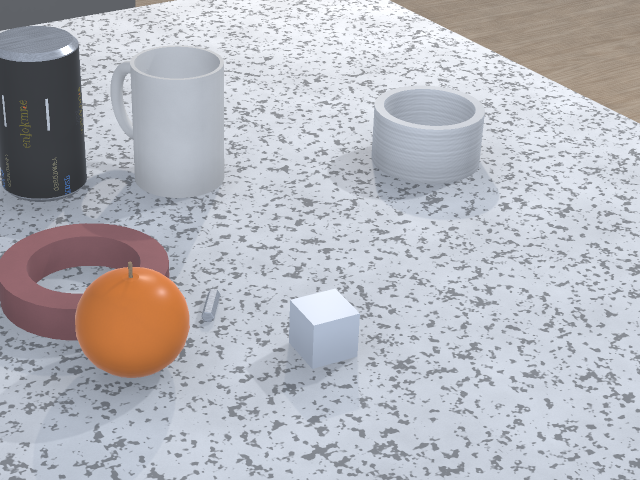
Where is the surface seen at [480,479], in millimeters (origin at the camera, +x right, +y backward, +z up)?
(90, -719, -135)

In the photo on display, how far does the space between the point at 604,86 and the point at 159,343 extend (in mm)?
2314

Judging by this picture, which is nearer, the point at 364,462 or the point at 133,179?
the point at 364,462

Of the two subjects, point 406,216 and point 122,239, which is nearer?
point 122,239

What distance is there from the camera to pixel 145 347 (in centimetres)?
75.8

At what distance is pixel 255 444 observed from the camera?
0.74 metres

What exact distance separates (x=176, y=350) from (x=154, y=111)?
0.26 meters

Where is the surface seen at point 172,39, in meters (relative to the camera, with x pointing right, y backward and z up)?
(-0.151, -1.303, 0.205)

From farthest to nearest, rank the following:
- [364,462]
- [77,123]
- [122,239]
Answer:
[77,123] → [122,239] → [364,462]

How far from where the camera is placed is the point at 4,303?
843 millimetres

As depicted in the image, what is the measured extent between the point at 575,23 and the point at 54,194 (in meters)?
2.50

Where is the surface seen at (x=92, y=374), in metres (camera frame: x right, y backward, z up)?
(-0.141, -0.793, -0.084)

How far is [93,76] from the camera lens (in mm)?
1211

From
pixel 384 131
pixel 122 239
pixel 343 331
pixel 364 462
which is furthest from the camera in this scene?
pixel 384 131

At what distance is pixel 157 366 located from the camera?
2.532ft

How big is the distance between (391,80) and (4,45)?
0.42 meters

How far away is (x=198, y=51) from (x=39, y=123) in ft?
0.47

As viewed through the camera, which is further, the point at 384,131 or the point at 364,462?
the point at 384,131

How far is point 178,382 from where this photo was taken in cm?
78.9

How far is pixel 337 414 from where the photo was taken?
76.7 centimetres

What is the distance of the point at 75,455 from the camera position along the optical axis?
72.5 cm

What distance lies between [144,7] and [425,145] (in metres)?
0.49

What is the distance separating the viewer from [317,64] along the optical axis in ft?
4.13
